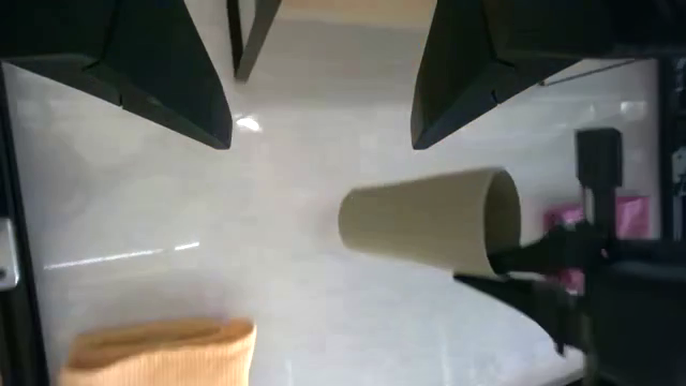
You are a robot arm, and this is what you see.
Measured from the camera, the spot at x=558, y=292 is 208 mm away.
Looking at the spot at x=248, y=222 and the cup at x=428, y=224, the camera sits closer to the cup at x=428, y=224.
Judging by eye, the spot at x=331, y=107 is 366 mm from the camera.
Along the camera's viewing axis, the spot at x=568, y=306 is 198 mm out.
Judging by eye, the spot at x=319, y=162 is 363 mm from the camera.
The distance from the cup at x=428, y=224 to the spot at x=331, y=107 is 187 mm.
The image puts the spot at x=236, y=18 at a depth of 328 mm.
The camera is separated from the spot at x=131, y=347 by 282 mm.
